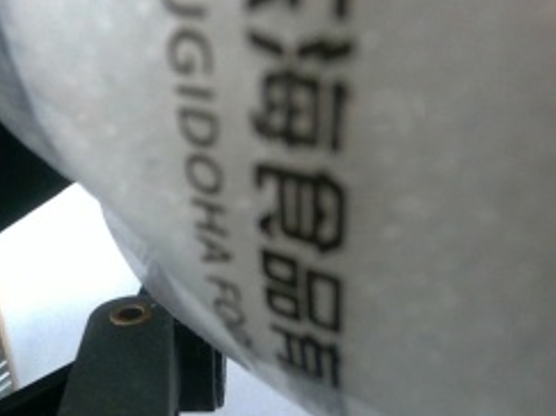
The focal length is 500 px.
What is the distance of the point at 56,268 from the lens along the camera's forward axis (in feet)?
1.036

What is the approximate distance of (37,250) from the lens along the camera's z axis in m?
0.336

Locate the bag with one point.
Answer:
[465, 165]

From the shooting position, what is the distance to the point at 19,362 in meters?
0.269

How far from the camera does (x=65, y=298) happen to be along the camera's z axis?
29.3cm

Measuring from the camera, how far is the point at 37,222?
1.180 ft
